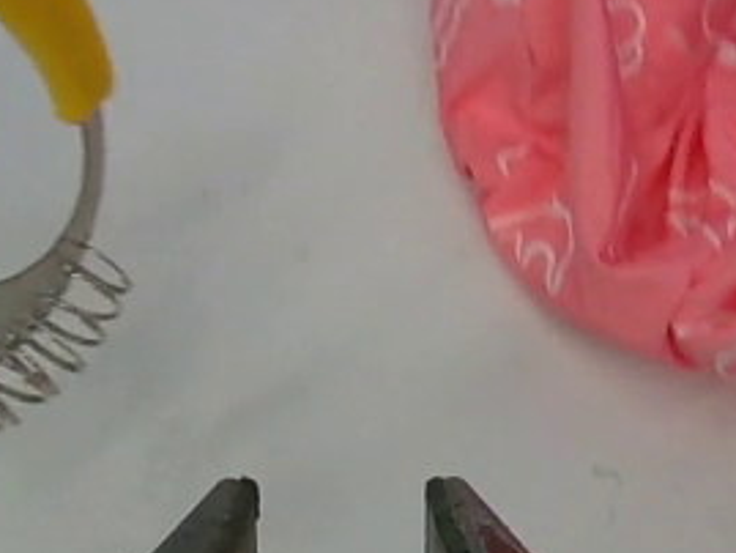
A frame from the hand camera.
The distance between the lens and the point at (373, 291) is 36.1 centimetres.
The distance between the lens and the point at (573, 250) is 32.7 centimetres.
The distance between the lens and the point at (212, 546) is 11.2 centimetres.
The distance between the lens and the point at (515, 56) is 36.0 centimetres.
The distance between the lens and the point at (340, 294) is 36.0 centimetres.
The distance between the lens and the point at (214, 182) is 38.2 centimetres.
